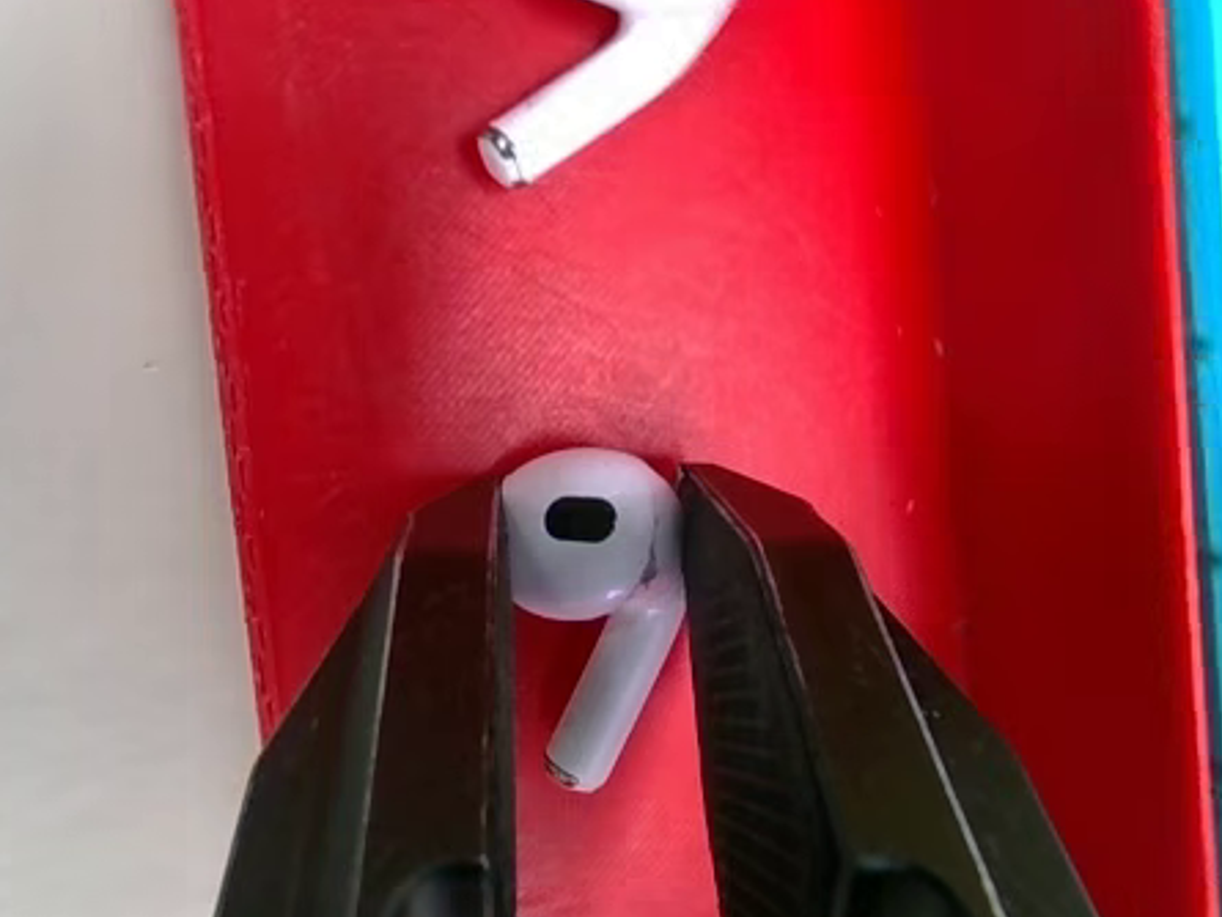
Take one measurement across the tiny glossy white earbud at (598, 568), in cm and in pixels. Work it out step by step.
True span ≈ 3.0 cm
Endpoints: (584, 450), (620, 750)
Span in pixels = sqrt((620 - 584)^2 + (750 - 450)^2) = 302 px
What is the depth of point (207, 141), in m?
0.106
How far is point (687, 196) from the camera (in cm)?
10.9
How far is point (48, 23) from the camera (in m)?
0.105
